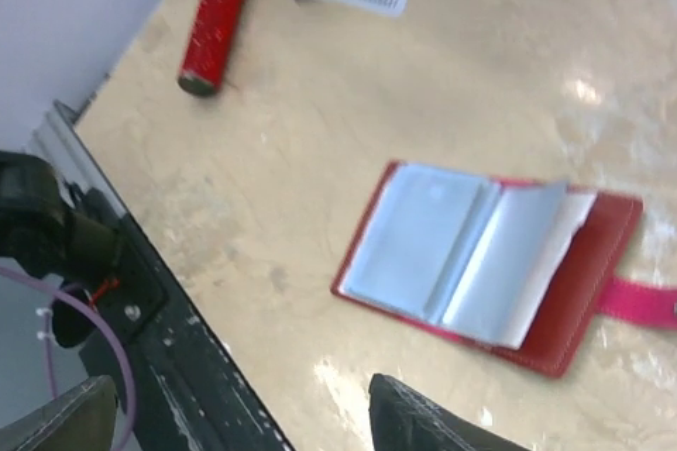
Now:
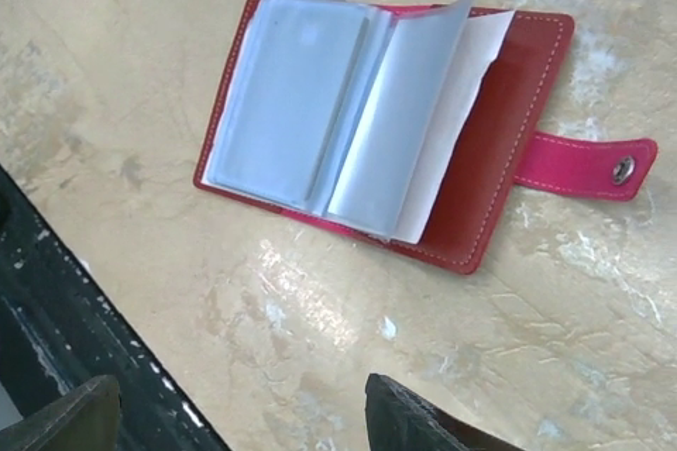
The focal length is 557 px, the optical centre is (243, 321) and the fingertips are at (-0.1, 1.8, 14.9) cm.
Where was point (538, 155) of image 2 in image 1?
[615, 293]
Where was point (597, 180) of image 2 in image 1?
[662, 315]
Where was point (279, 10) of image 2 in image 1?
[414, 174]
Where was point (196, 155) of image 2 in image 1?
[335, 271]
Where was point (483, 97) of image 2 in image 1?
[572, 249]
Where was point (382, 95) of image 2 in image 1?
[493, 240]
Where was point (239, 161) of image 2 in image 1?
[371, 277]
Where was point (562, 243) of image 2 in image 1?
[634, 361]
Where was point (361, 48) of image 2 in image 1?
[476, 206]
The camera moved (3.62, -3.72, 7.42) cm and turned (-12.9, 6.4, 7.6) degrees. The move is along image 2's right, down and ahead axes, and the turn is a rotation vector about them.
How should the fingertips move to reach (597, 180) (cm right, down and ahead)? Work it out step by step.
Match in image 1: (662, 315)
Lens distortion: small
Without the rotation = (662, 315) rotated by (12.9, -6.4, -7.6) degrees = (573, 142)
Disparity in y = 142 - 180 = -38 px
Pixels from centre = 142 - 321 = -179 px
Depth = (focal length * move down - pixels from centre * move ahead) / disparity = (557 * (-3.72) - (-179) * 7.42) / (-38) = (-2072.04 - (-1328.18)) / (-38) = -743.86 / (-38) = 19.6 cm
Right of the camera ≈ 12.7 cm
Down from the camera ≈ -5.0 cm
From the fingertips = (right, down, depth) - fingertips = (12.7, -5.0, 19.6) - (-0.1, 1.8, 14.9) = (12.8, -6.8, 4.7) cm
Between the fingers? no
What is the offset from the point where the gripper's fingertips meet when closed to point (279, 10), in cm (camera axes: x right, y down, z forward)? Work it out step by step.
Match in image 1: (414, 174)
Lens distortion: small
Without the rotation = (414, 174) rotated by (12.9, -6.4, -7.6) degrees = (330, 16)
Disparity in x = 330 - 279 = 51 px
Pixels from centre = 330 - 243 = 87 px
Depth = (focal length * move right - pixels from centre * move ahead) / disparity = (557 * 3.62 - 87 * 7.42) / 51 = (2016.34 - 645.54) / 51 = 1370.8 / 51 = 26.9 cm
Right of the camera ≈ 1.8 cm
Down from the camera ≈ -15.2 cm
From the fingertips = (right, down, depth) - fingertips = (1.8, -15.2, 26.9) - (-0.1, 1.8, 14.9) = (1.9, -17.0, 12.0) cm
Between the fingers? no
